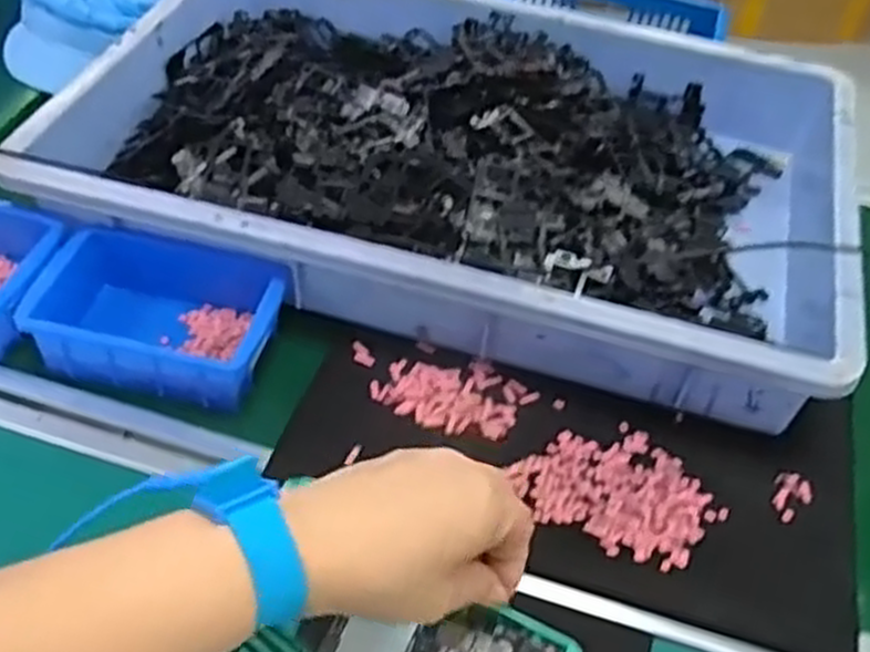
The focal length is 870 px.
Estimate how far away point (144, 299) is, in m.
0.541
